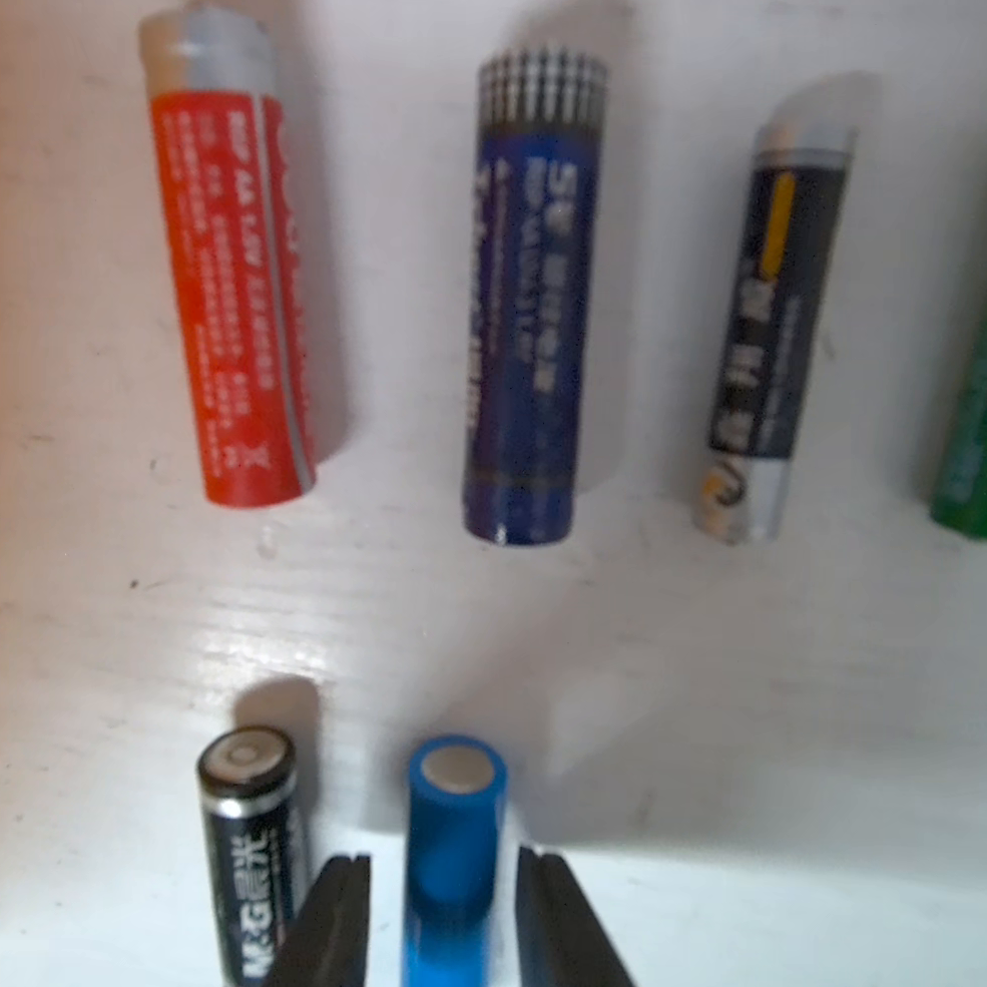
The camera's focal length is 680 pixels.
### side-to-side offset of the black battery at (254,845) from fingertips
That's 2.4 centimeters to the left.

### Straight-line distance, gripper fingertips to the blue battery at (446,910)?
About 0.5 centimeters from the blue battery at (446,910).

